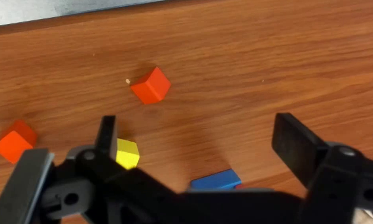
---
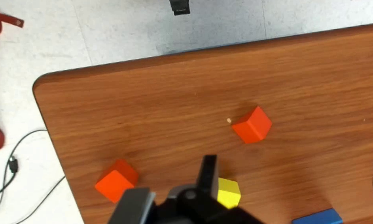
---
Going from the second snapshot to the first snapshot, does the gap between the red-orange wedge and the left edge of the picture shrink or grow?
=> Shrink.
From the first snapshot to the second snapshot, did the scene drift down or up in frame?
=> Down.
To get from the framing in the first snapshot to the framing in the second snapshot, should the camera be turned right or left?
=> Left.
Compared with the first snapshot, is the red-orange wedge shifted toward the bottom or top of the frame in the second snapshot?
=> Bottom.
